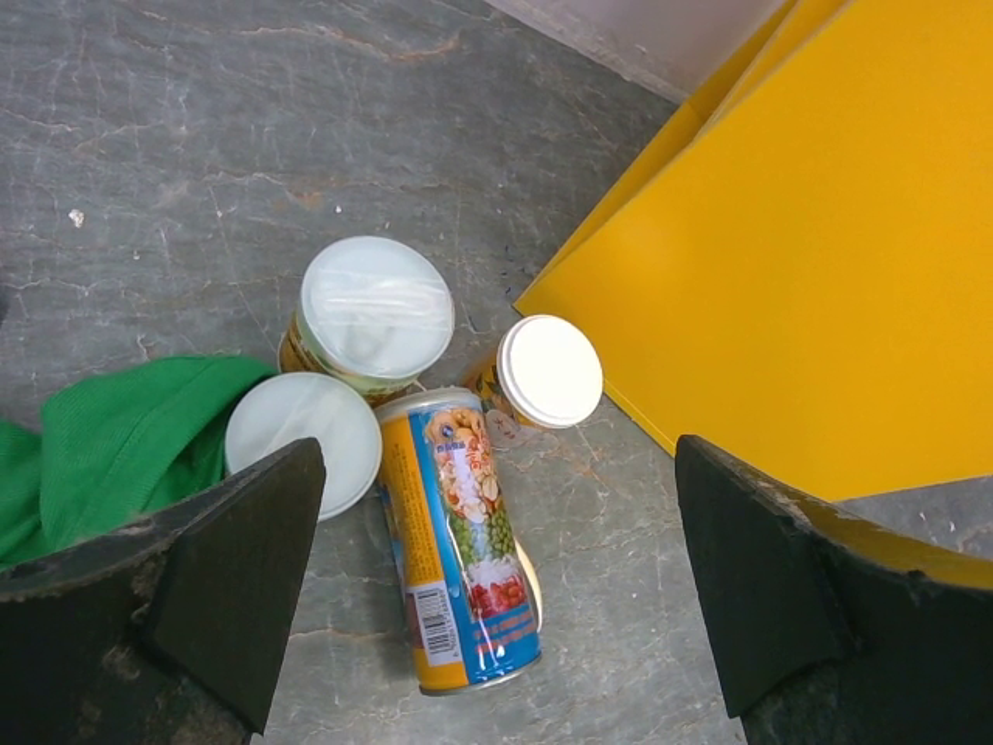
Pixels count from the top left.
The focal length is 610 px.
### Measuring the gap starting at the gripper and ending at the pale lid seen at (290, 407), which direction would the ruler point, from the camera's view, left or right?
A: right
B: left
B

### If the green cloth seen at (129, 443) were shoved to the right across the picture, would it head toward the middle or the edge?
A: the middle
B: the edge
A

